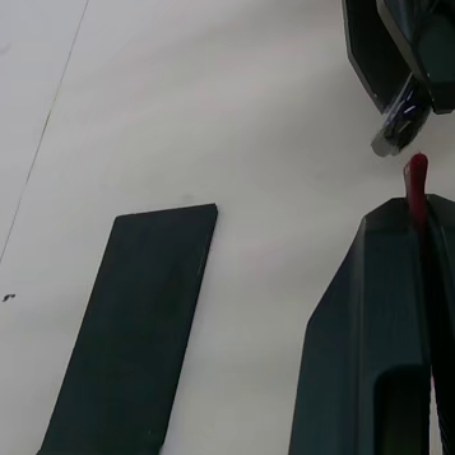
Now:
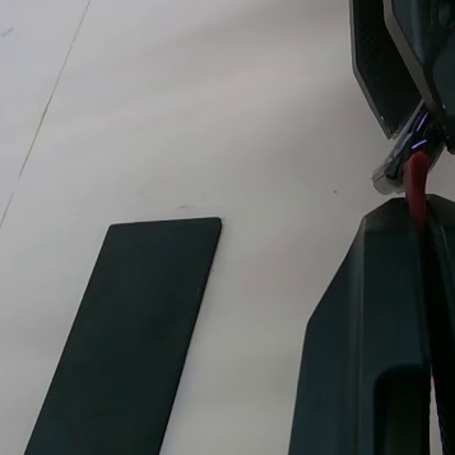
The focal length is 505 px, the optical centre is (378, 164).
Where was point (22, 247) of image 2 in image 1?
[33, 244]
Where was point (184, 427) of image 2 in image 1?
[192, 392]
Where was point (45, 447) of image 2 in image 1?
[65, 419]
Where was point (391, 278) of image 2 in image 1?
on the gripper
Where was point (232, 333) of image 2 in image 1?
[233, 307]
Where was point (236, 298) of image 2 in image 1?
[235, 277]
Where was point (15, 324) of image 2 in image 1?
[31, 313]
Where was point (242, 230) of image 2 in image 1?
[239, 215]
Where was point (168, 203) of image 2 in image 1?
[170, 195]
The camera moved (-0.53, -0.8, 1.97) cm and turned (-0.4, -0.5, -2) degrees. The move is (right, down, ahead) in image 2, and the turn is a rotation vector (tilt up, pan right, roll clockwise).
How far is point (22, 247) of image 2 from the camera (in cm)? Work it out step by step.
Same point in image 1: (33, 244)
Lens distortion: too large to triangulate
Depth by eye ≈ 26.0 cm
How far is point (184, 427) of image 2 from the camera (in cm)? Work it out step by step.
Same point in image 1: (192, 392)
Lens distortion: small
With the camera's turn undone = (192, 392) rotated by (0.4, 0.5, 2) degrees = (190, 381)
Shift in y = 381 − 427 = -46 px
Pixels from centre = 381 − 164 = 217 px
Depth = (focal length × move down − pixels from centre × move ahead) / shift = (505 × (-0.8) − 217 × 1.97) / (-46) = (-404 − 427.49) / (-46) = -831.49 / (-46) = 18.1 cm
